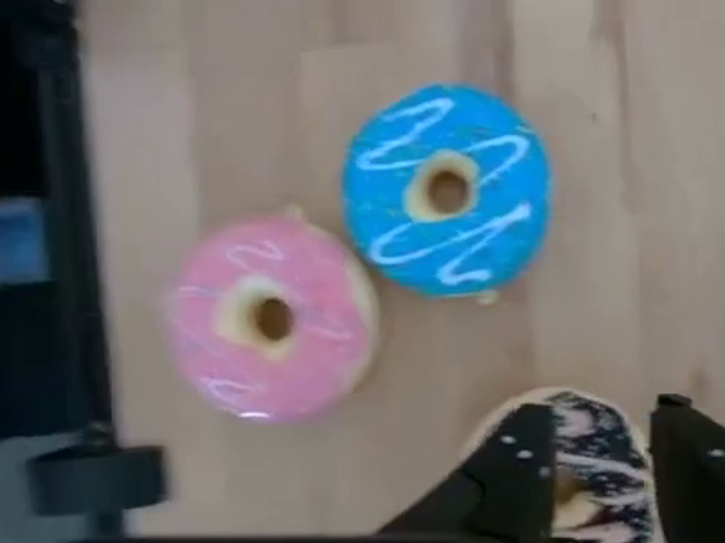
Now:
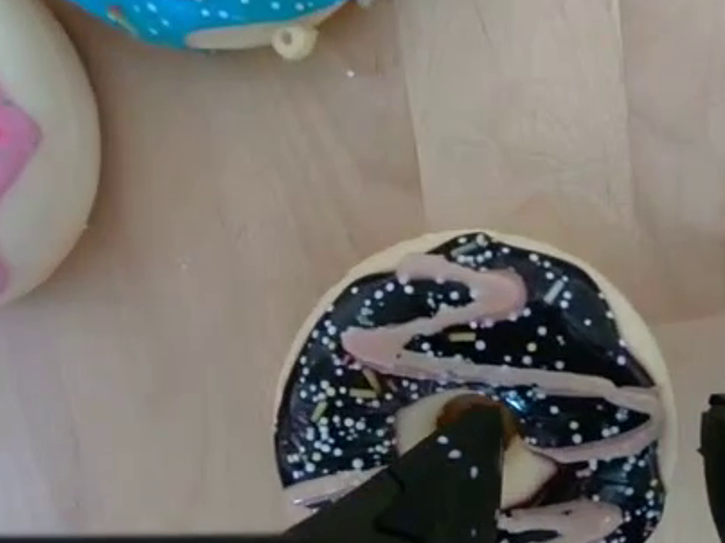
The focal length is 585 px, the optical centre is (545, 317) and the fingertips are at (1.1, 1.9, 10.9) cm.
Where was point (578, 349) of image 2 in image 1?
[614, 450]
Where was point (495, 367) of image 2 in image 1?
[576, 456]
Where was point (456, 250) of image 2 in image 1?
[559, 399]
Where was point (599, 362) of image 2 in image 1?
[624, 456]
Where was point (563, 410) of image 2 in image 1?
[607, 478]
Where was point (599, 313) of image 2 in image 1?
[625, 433]
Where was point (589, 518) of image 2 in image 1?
[618, 532]
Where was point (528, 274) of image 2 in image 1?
[593, 412]
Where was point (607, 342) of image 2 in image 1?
[627, 447]
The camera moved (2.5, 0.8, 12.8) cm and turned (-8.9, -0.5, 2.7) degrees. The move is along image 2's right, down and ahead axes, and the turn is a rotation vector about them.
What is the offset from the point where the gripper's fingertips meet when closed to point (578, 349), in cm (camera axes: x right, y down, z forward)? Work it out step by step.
In image 1: (614, 450)
Lens distortion: small
Without the rotation = (614, 450) rotated by (8.9, 0.5, -2.7) degrees = (622, 354)
Shift in x = 622 - 578 = 44 px
Pixels from centre = 622 - 545 = 77 px
Depth = (focal length · move right - pixels from centre · move ahead) / shift = (585 · 2.5 - 77 · 12.8) / 44 = (1462.5 - 985.6) / 44 = 476.9 / 44 = 10.8 cm
Right of the camera = (x - centre x) · depth / focal length = (578 - 545) · 10.8 / 585 = 0.6 cm
Down from the camera = (y - centre y) · depth / focal length = (349 - 317) · 10.8 / 585 = 0.6 cm
From the fingertips = (right, down, depth) - fingertips = (0.6, 0.6, 10.8) - (1.1, 1.9, 10.9) = (-0.5, -1.3, -0.1) cm
Between the fingers? maybe
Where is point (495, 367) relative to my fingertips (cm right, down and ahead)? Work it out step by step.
In image 1: (576, 456)
Lens distortion: small
Without the rotation = (576, 456) rotated by (8.9, 0.5, -2.7) degrees = (585, 361)
Shift in x = 585 - 495 = 90 px
Pixels from centre = 585 - 545 = 40 px
Depth = (focal length · move right - pixels from centre · move ahead) / shift = (585 · 2.5 - 40 · 12.8) / 90 = (1462.5 - 512) / 90 = 950.5 / 90 = 10.6 cm
Right of the camera = (x - centre x) · depth / focal length = (495 - 545) · 10.6 / 585 = -0.9 cm
Down from the camera = (y - centre y) · depth / focal length = (367 - 317) · 10.6 / 585 = 0.9 cm
From the fingertips = (right, down, depth) - fingertips = (-0.9, 0.9, 10.6) - (1.1, 1.9, 10.9) = (-2.0, -1.0, -0.3) cm
Between the fingers? maybe
